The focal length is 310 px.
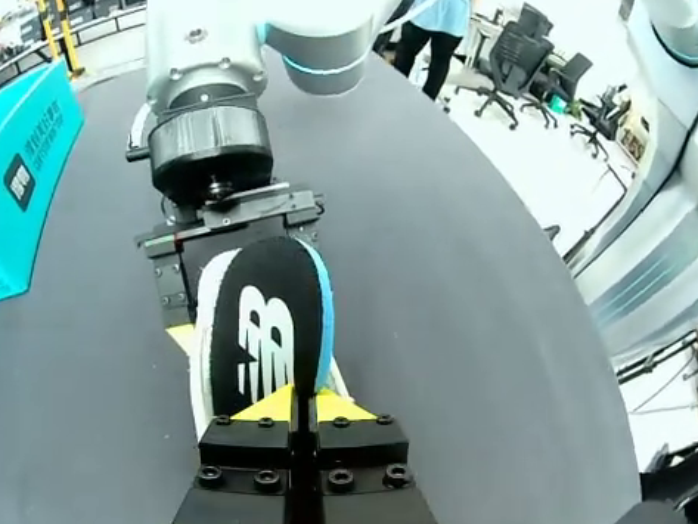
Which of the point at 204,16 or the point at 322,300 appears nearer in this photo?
the point at 322,300

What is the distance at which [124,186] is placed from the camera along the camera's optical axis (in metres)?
0.298

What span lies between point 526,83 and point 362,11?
2703 millimetres

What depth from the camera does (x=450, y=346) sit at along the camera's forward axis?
0.877ft

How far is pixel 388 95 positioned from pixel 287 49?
1.096ft

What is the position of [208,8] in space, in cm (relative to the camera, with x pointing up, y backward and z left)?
(18.9, -15.5, 9.4)

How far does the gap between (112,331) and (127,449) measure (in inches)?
4.13

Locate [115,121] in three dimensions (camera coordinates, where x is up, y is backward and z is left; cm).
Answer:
(23.9, -36.9, 37.5)

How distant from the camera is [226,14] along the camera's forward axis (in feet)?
0.535

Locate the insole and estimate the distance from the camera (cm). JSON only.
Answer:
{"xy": [264, 335], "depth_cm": 12.0}

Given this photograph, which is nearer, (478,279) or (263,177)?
(263,177)

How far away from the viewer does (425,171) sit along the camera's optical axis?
402mm

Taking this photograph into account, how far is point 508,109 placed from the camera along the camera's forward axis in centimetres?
232.9

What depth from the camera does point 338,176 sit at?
36.2 centimetres

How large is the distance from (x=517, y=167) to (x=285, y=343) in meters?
2.364

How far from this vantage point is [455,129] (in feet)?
1.632

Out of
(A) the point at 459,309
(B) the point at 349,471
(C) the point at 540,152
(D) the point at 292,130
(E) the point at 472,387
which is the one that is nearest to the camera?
(B) the point at 349,471

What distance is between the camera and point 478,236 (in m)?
0.353
